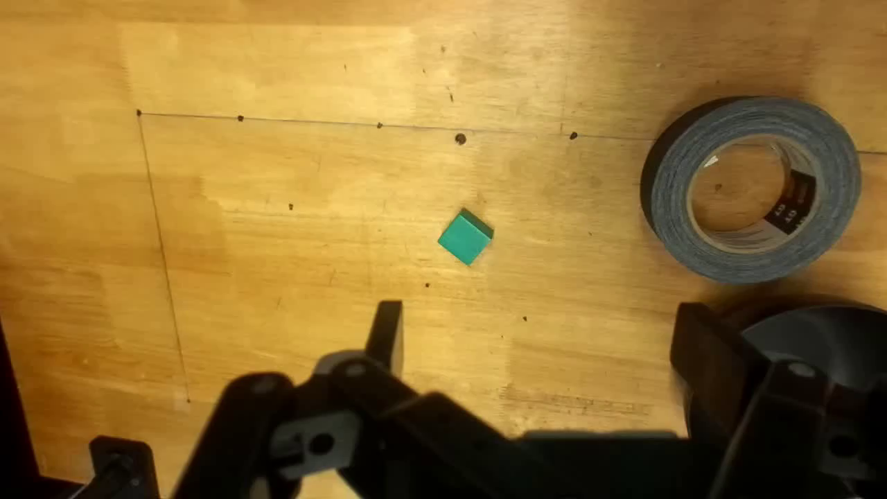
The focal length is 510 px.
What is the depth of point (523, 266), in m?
0.44
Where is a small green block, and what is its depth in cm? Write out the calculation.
Position in the image: (466, 237)
Opposite edges: (452, 254), (480, 219)
Size in pixels = √((480 − 452)² + (254 − 219)²) = 45 px
Physical size ≈ 3.8 cm
Distance from the camera = focal length × physical size ÷ size in pixels = 510 × 3.8 ÷ 45 = 43.1 cm
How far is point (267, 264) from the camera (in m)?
0.48
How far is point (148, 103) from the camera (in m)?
0.46
